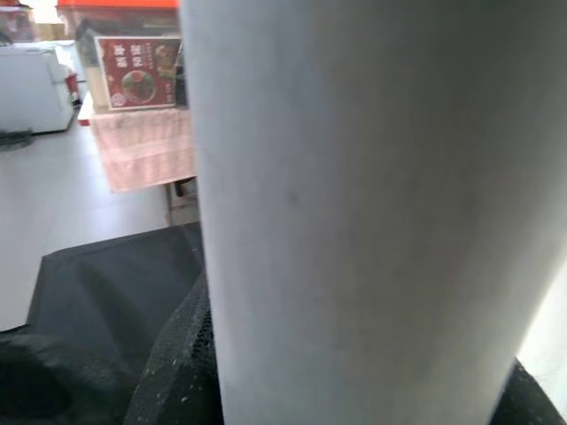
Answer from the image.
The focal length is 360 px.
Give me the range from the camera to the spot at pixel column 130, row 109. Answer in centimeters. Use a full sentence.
The depth of the spot at pixel column 130, row 109 is 66.3 centimeters.
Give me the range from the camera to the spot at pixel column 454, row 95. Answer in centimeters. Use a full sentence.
The depth of the spot at pixel column 454, row 95 is 4.0 centimeters.
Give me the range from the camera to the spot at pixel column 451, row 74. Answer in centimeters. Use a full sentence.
The depth of the spot at pixel column 451, row 74 is 3.9 centimeters.
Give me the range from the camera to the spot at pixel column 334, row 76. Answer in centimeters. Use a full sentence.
The depth of the spot at pixel column 334, row 76 is 4.1 centimeters.
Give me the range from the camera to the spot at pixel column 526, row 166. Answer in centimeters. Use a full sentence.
The depth of the spot at pixel column 526, row 166 is 4.4 centimeters.
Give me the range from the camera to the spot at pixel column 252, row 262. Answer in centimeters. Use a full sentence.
The depth of the spot at pixel column 252, row 262 is 5.4 centimeters.
